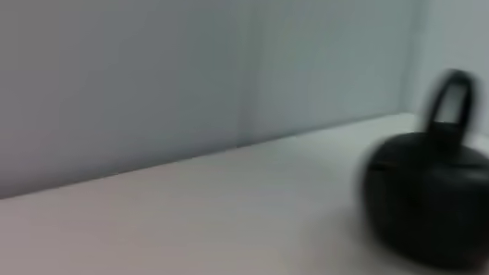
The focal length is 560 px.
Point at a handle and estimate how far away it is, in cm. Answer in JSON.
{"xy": [446, 134], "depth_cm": 45.2}
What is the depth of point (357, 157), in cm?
66.9
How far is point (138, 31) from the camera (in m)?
0.504
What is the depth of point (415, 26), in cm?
90.5
